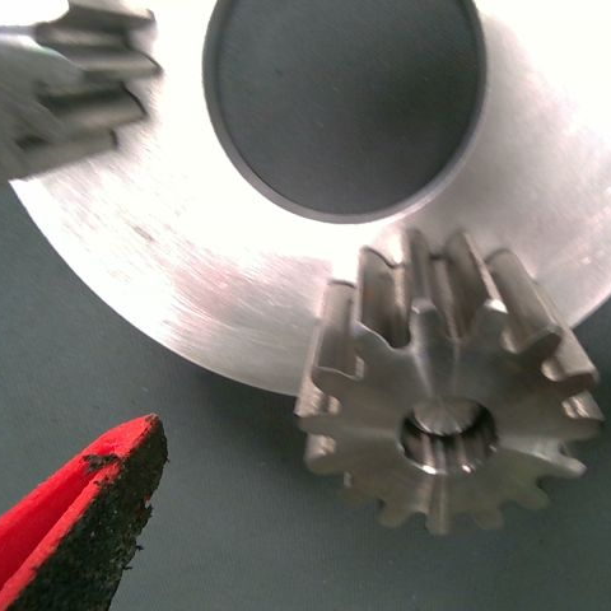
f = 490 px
Query: Were the smaller gear located at (38, 98) swapped with the small spur gear located at (446, 397), would the smaller gear located at (38, 98) move toward the left side of the frame?
Result: No
Query: Ranked by vertical place in the image, with rank 1 nearest the top edge, which of the smaller gear located at (38, 98) or the small spur gear located at (446, 397) has the lower-numbered rank?
Result: The smaller gear
Query: Horizontally in the camera view, the space between the smaller gear located at (38, 98) and the small spur gear located at (446, 397) lies on which side of the small spur gear located at (446, 397), left or right?
Result: Left
Query: If this photo were mirrored side-to-side, on which side of centre would the round silver plate located at (606, 96) be: left or right?
Result: Left
